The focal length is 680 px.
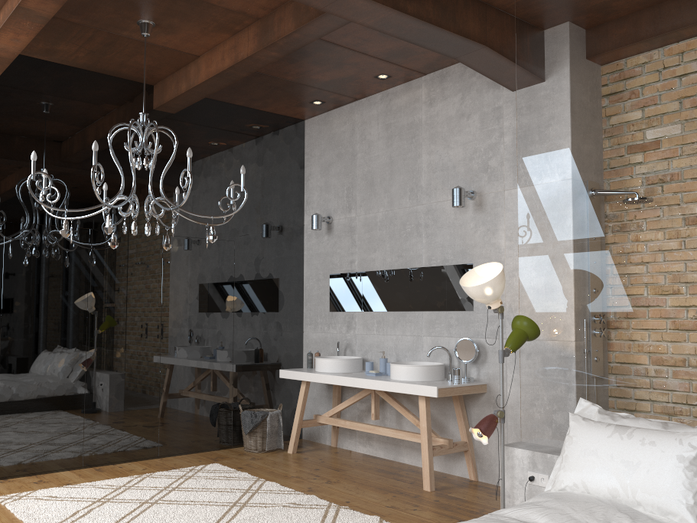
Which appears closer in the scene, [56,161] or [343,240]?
[56,161]

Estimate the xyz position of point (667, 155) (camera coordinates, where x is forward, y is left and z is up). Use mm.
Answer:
(3616, -1691, 563)

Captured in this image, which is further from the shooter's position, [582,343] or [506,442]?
[506,442]

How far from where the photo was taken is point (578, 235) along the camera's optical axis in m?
3.99

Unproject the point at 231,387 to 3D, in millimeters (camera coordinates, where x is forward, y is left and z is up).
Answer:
(6519, 1129, -1218)

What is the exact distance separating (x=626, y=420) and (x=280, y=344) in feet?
13.4

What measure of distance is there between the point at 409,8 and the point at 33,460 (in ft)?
14.4

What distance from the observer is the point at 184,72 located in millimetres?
5733

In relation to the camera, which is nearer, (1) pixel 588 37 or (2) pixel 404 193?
(1) pixel 588 37

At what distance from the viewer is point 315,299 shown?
6.97 metres

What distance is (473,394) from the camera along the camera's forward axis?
5.32 metres

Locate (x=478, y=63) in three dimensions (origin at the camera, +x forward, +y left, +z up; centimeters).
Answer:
(481, -92, 139)

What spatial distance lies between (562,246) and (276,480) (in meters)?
2.81

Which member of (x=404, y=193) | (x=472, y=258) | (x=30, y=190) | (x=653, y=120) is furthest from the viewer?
(x=404, y=193)

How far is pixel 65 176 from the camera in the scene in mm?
5643

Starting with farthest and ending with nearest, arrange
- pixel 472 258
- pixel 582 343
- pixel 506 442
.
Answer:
1. pixel 472 258
2. pixel 506 442
3. pixel 582 343

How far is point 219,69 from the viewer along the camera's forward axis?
206 inches

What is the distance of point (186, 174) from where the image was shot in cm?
636

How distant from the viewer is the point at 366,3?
3934 millimetres

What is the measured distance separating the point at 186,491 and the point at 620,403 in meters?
3.01

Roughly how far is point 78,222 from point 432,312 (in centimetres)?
307

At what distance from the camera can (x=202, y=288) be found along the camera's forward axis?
639cm

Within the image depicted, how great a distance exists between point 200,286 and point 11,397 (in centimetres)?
186
